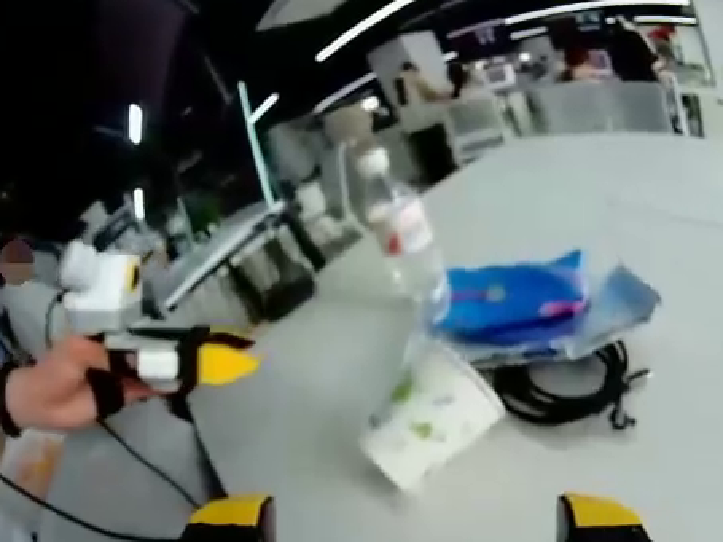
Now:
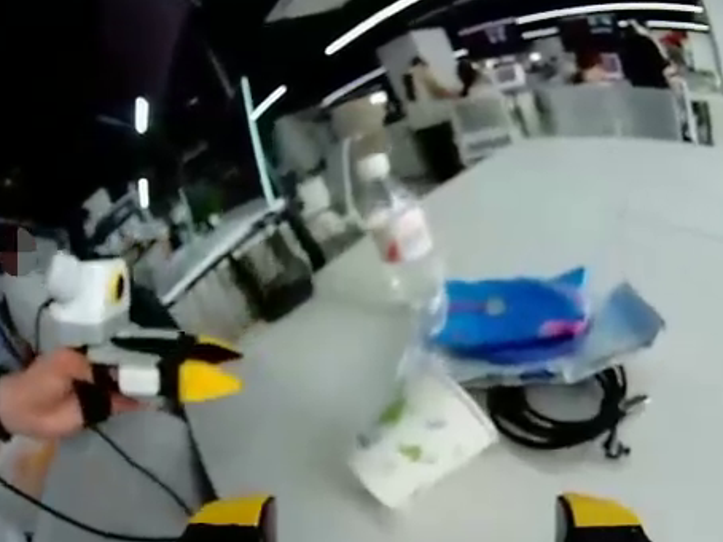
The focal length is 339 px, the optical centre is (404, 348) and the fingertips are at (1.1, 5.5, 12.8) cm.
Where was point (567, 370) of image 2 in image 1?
[569, 347]
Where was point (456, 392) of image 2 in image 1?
[464, 371]
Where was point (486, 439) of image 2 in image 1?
[494, 415]
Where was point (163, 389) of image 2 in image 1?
[181, 373]
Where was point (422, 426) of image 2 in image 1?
[432, 404]
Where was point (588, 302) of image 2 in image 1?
[586, 284]
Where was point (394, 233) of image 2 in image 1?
[395, 226]
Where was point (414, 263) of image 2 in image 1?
[415, 256]
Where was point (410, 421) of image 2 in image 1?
[419, 399]
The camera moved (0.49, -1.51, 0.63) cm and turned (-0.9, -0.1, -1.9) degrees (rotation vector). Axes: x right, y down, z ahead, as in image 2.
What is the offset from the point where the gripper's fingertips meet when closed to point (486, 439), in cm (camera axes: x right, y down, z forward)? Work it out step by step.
Same point in image 1: (494, 415)
Lens distortion: small
Corrected for the turn = (494, 415) rotated by (0.9, 0.1, 1.9) degrees = (492, 412)
Shift in y = 412 - 439 = -27 px
Pixels from centre = 412 - 348 = 64 px
Depth = (focal length * move down - pixels from centre * move ahead) / shift = (339 * (-1.51) - 64 * 0.63) / (-27) = (-511.89 - 40.32) / (-27) = -552.21 / (-27) = 20.5 cm
Right of the camera ~ 5.1 cm
Down from the camera ~ 5.7 cm
From the fingertips = (right, down, depth) - fingertips = (5.1, 5.7, 20.5) - (1.1, 5.5, 12.8) = (4.0, 0.2, 7.7) cm
Between the fingers? no
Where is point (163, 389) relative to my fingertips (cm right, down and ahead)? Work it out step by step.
Same point in image 1: (181, 373)
Lens distortion: too large to triangulate
Depth by eye ~ 19.8 cm
Right of the camera ~ -17.5 cm
Down from the camera ~ 3.0 cm
From the fingertips = (right, down, depth) - fingertips = (-17.5, 3.0, 19.8) - (1.1, 5.5, 12.8) = (-18.6, -2.5, 7.0) cm
Between the fingers? no
